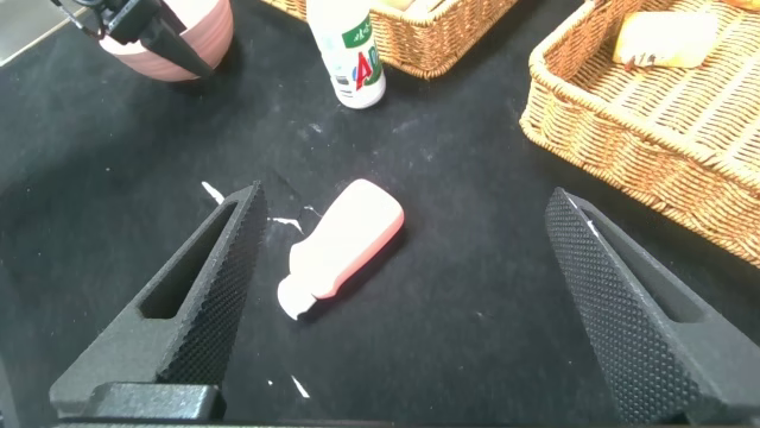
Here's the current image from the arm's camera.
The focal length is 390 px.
Would someone be mistaken to describe the cap near <297, 299> as smaller than the pink bottle near <362, 220>? Answer: No
If a camera's view just spans the cap near <297, 299>, would the pink bottle near <362, 220> at that same distance fit inside it too? Answer: No
